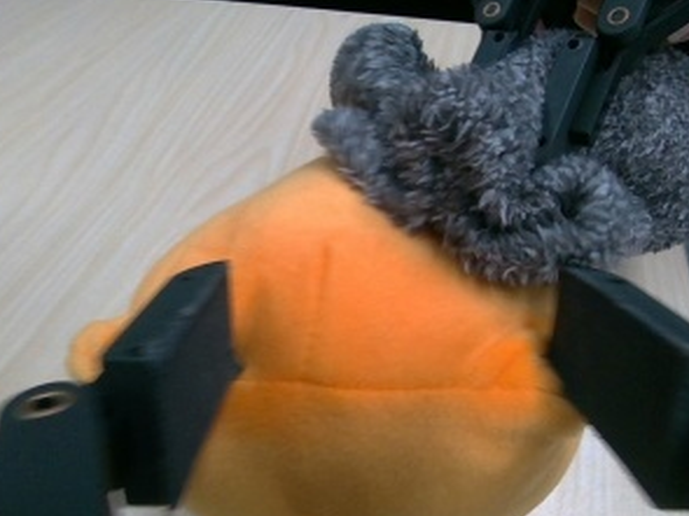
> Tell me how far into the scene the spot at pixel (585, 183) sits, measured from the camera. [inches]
5.0 in
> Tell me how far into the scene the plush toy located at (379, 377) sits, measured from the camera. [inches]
4.3 in
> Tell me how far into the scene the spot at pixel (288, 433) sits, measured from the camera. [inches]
3.5 in
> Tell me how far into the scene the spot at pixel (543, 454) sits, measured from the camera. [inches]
3.6 in
